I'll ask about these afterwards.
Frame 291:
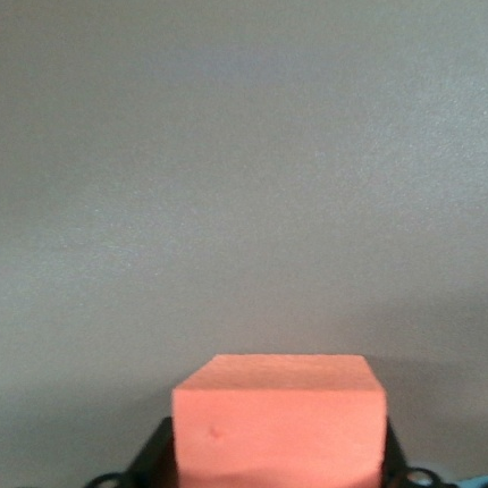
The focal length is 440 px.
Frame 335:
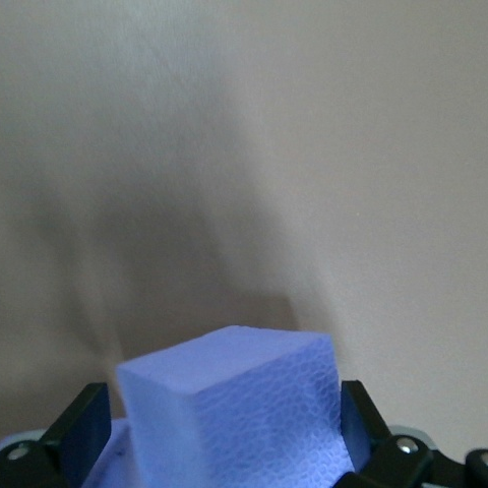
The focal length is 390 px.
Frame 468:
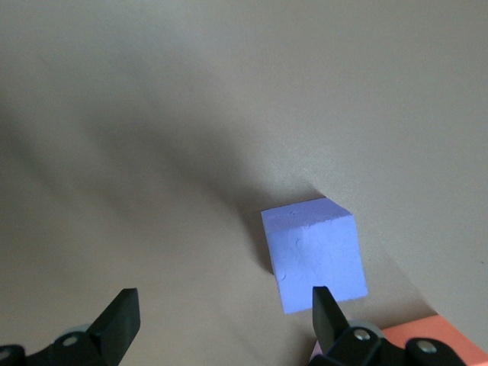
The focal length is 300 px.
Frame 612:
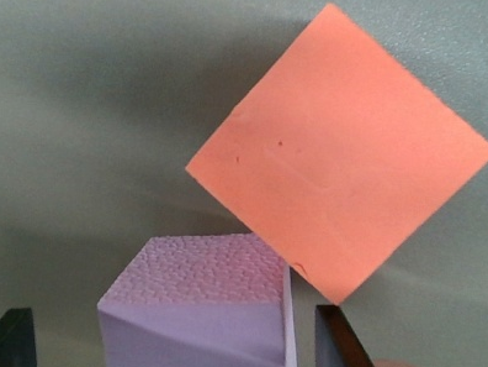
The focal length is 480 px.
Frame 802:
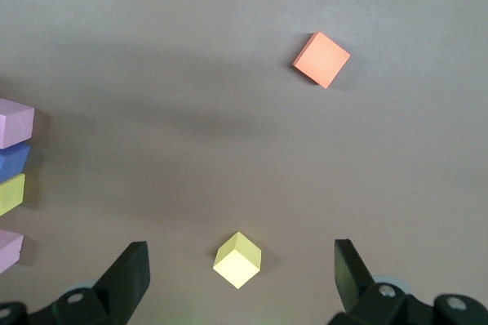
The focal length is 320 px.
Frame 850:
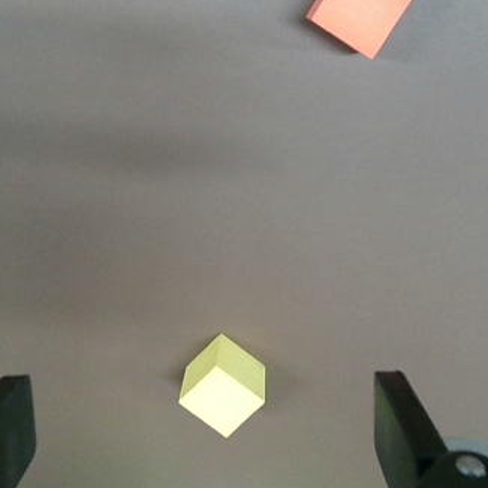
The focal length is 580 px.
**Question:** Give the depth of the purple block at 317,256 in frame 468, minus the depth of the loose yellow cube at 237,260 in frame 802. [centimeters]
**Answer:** -36.8 centimeters

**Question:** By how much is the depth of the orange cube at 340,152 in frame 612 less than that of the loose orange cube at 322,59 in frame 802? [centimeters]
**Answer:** 34.9 centimeters

